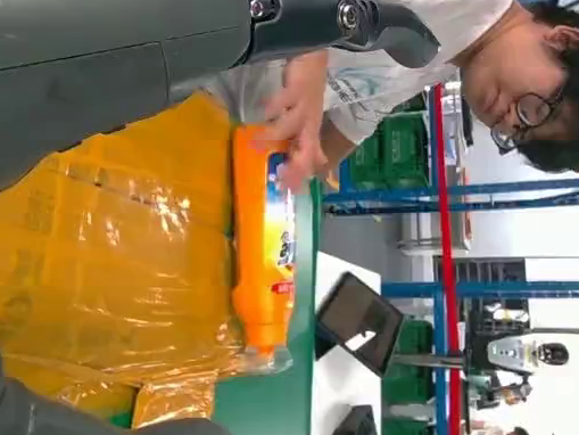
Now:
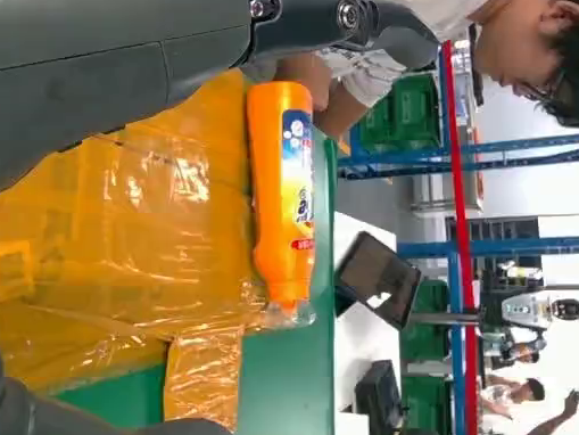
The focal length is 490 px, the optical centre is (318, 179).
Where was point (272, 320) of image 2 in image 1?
[248, 365]
